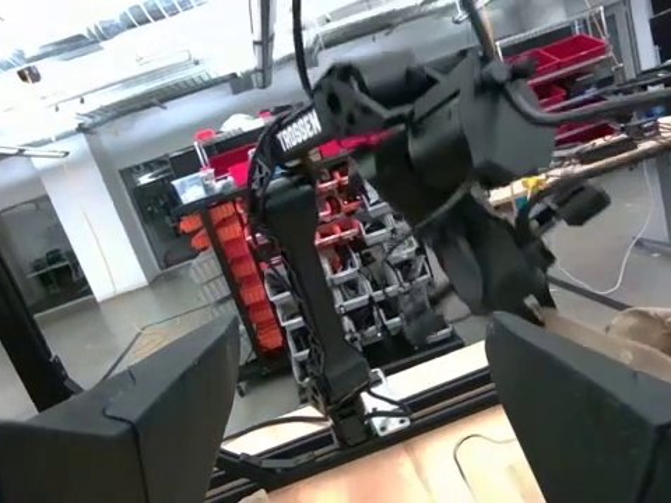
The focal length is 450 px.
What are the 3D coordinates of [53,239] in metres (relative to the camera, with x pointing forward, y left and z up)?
(5.287, 3.423, 0.145)

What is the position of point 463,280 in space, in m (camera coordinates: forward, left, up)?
(0.320, -0.089, -0.020)

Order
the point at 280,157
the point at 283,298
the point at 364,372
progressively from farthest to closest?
the point at 283,298
the point at 364,372
the point at 280,157

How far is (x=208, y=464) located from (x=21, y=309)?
0.602m

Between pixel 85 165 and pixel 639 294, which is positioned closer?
pixel 639 294

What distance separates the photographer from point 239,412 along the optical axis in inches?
98.93

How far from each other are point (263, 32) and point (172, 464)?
157.46 inches

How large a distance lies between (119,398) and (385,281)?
2.315 metres

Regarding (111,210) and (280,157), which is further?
(111,210)

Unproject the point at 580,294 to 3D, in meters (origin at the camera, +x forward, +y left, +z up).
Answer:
(2.670, -1.425, -0.249)

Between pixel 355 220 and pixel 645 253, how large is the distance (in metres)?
1.964

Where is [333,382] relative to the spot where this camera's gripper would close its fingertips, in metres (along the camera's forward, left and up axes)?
(0.522, 0.010, -0.164)

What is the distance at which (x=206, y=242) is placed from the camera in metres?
2.750

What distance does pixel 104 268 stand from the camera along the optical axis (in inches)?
214.90

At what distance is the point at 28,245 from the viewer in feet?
17.218

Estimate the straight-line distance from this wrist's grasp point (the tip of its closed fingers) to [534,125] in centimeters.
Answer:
21.8

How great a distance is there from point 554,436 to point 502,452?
0.580m

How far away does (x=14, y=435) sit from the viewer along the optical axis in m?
0.038

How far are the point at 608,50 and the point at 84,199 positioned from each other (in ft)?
19.517

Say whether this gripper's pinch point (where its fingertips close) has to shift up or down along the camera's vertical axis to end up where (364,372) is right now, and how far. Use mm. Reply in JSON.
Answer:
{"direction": "down", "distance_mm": 157}

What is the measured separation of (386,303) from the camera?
7.681ft

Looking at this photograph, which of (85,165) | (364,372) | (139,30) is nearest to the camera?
(364,372)

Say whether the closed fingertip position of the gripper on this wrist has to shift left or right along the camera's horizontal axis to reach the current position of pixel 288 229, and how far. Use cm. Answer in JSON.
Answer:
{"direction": "left", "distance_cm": 6.5}

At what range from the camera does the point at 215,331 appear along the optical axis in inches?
3.58

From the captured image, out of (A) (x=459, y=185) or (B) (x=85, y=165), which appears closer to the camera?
(A) (x=459, y=185)

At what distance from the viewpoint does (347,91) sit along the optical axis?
325 mm

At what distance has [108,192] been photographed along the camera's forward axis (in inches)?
211.46
